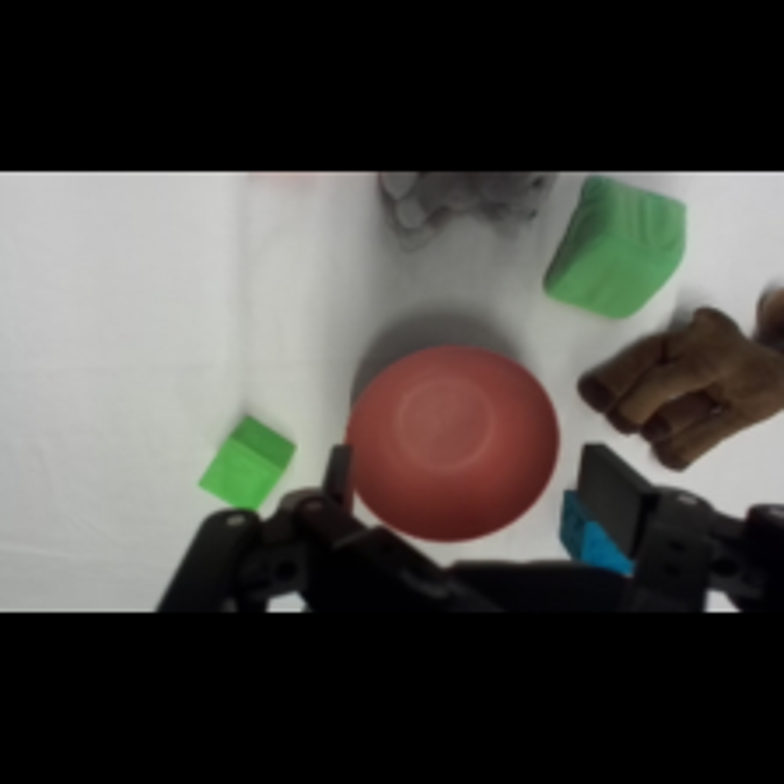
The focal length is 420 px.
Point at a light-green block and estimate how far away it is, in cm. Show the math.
Location: (621, 246)
Opposite edges: (573, 232), (670, 272)
Size in pixels = √((670 − 573)² + (272 − 232)²) = 105 px
Real size ≈ 7.7 cm
Depth = focal length × real size / size in pixels = 420 × 7.7 / 105 = 30.8 cm
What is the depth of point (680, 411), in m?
0.383
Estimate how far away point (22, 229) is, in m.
0.358
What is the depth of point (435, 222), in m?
0.327
